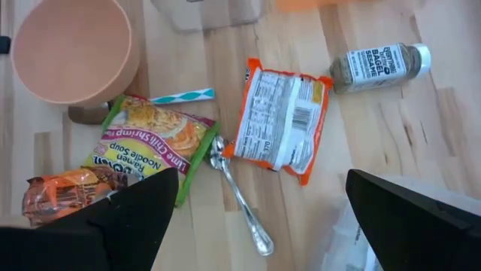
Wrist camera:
narrower than 0.8 in, the seasoning bottle? (yes/no) No.
what is distance between the green ramen packet at [150, 147] and the spoon at [240, 196] 5.1 in.
